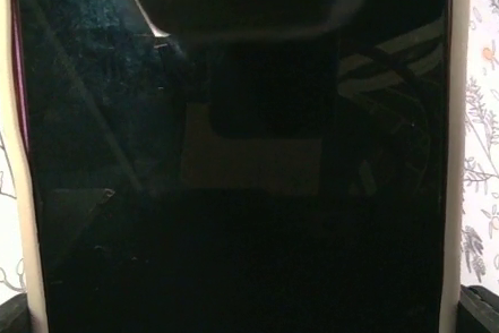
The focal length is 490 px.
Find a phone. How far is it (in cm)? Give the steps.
Location: (240, 163)
Edges: (11, 141), (462, 141)
Size in pixels = 462 - 11 = 451 px
Physical size ≈ 7.1 cm
Distance from the camera = focal length × physical size / size in pixels = 490 × 7.1 / 451 = 7.7 cm
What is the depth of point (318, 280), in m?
0.079
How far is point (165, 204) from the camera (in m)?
0.078
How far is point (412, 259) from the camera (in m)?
0.079
